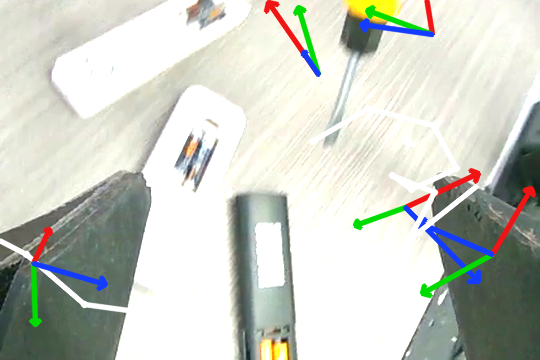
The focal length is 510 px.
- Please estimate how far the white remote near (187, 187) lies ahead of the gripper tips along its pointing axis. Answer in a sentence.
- Projected onto the approach axis, the distance from the fingertips to the white remote near (187, 187) comes to 9.5 centimeters.
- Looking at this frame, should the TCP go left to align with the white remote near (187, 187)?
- yep
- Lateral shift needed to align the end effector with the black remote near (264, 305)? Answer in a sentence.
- The side offset from the fingertips to the black remote near (264, 305) works out to 2.1 centimeters to the left.
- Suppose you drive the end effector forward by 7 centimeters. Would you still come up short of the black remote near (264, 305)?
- nope
